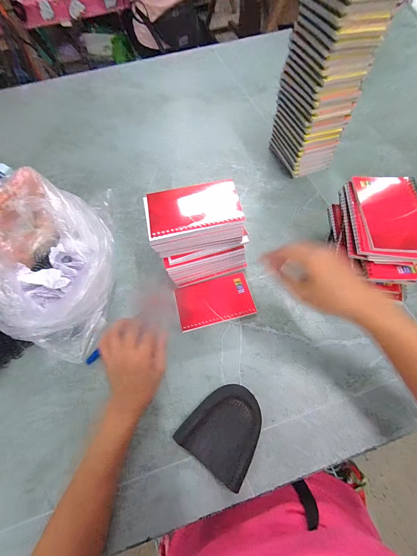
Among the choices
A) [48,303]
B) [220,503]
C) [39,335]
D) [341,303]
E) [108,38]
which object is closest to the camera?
[341,303]

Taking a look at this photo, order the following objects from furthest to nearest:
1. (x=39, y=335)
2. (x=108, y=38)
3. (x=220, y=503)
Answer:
(x=108, y=38)
(x=39, y=335)
(x=220, y=503)

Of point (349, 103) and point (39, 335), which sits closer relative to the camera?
point (39, 335)

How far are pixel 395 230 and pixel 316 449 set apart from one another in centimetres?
31.4

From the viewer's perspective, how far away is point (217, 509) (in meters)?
0.31

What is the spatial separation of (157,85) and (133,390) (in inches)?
36.37

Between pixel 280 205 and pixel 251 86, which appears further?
pixel 251 86

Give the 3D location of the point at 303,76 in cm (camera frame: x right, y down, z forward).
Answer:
(17.0, -36.2, 44.1)

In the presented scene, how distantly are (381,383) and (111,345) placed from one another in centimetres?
39.1

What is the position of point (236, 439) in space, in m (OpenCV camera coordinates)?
(0.037, 0.212, 0.322)

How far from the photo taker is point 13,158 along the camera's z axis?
67.1cm

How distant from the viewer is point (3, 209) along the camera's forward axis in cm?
43.2

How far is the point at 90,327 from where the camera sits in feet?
1.32

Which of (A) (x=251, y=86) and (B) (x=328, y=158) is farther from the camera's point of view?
(A) (x=251, y=86)

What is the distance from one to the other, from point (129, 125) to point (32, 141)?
0.29 metres

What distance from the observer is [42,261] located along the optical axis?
0.50 meters

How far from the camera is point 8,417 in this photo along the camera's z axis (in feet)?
1.24

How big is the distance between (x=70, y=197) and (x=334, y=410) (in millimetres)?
574

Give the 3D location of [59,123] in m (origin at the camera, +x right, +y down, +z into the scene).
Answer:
(-0.458, -0.476, 0.753)

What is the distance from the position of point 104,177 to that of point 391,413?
2.415 feet

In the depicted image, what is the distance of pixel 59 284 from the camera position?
40.2cm

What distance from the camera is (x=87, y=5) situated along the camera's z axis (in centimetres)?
141.1

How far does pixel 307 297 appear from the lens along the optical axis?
273mm
